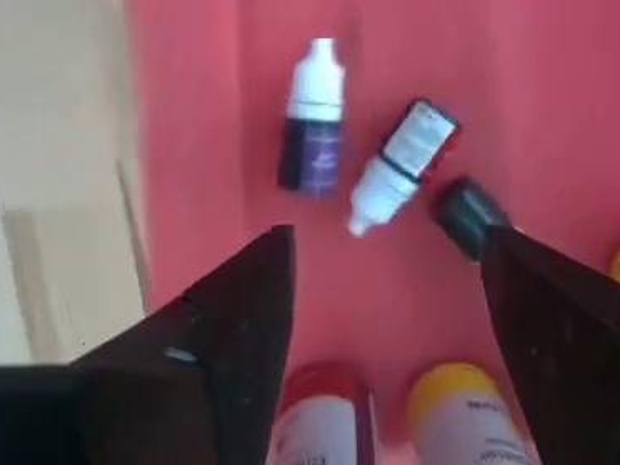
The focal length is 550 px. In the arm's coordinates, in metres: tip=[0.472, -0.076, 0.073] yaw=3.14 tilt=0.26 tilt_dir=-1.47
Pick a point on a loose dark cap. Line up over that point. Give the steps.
Loose dark cap: pixel (472, 214)
Where the gripper would land: (389, 203)
Error right in the picture ≈ 0.028 m
Error up in the picture ≈ -0.004 m
Picture right, in the arm's axes = (cos(yaw), sin(yaw)) = (cos(3.14), sin(3.14)) = (-1.000, 0.002)
Picture up, in the arm's axes = (-sin(yaw), cos(yaw)) = (-0.002, -1.000)
Move = error right × picture right + error up × picture up = 0.028 × (-1.000, 0.002) + (-0.004) × (-0.002, -1.000) = (-0.028, 0.004) m
New position = tip + move = (0.472, -0.076) + (-0.028, 0.004) = (0.444, -0.072) m
Length of the move = √((-0.028)² + 0.004²) = 0.028 m
Lined up before moving (within 0.02 m)? 0.028 ≥ 0.02, so no
